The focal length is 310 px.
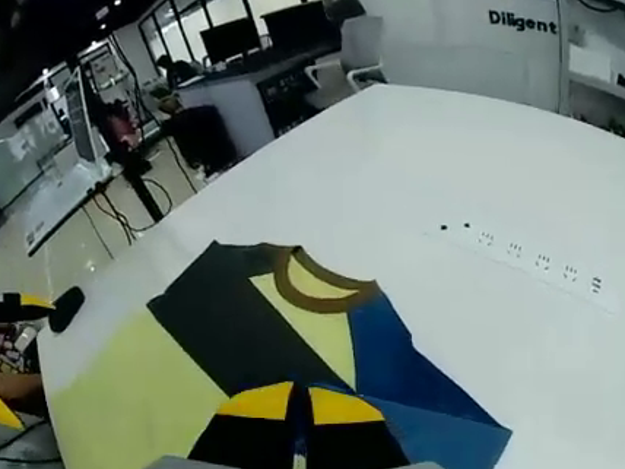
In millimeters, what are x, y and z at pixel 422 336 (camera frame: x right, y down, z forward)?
(112, 101, 284)

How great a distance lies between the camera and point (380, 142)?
61.1 centimetres

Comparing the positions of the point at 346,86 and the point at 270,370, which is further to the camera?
the point at 346,86

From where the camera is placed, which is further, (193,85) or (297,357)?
(193,85)

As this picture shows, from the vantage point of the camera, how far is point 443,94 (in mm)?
788

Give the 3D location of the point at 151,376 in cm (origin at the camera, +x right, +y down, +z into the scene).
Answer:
(-19.3, 17.0, 30.6)

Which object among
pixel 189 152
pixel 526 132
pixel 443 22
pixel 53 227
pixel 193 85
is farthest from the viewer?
pixel 189 152

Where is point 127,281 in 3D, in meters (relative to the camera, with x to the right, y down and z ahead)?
(-0.317, 0.079, 0.458)

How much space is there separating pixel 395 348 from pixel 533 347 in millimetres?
149

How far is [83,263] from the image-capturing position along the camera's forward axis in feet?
6.744

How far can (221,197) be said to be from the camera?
58.2 cm

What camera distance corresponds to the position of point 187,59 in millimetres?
4774

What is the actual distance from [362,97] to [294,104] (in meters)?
1.438

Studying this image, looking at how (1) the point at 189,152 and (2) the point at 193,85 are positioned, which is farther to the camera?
(1) the point at 189,152

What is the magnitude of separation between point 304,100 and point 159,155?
2389mm

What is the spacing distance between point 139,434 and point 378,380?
0.266 metres

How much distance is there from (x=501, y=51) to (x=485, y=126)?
0.371m

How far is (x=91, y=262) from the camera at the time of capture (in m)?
2.029

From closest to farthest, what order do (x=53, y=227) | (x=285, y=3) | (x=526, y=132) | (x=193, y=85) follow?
(x=53, y=227)
(x=526, y=132)
(x=193, y=85)
(x=285, y=3)

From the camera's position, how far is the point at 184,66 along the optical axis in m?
3.376

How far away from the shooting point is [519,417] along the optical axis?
192 millimetres

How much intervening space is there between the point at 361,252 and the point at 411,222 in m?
0.085

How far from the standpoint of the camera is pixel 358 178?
1.718 ft
